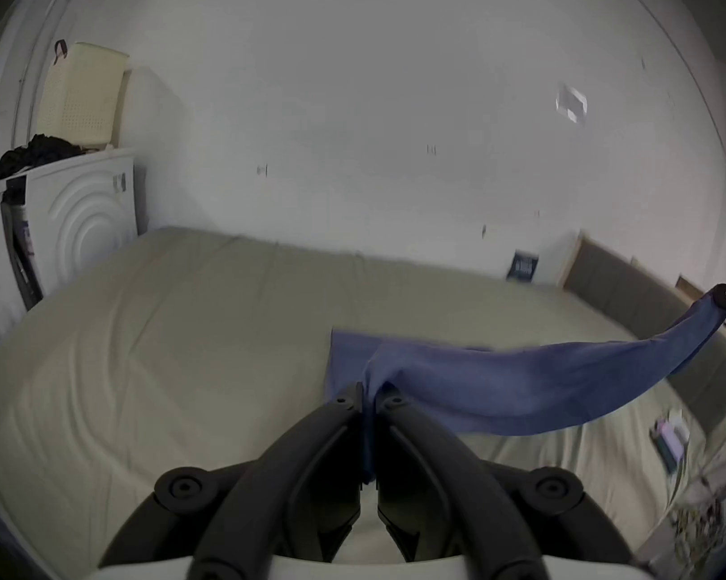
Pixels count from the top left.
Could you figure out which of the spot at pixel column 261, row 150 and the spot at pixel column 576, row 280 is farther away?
spot at pixel column 576, row 280
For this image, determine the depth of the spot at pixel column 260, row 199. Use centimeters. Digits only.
94.8
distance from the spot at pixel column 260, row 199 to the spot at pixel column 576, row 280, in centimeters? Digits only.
154.5
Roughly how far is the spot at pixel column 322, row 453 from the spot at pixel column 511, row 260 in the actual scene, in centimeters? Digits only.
132.2
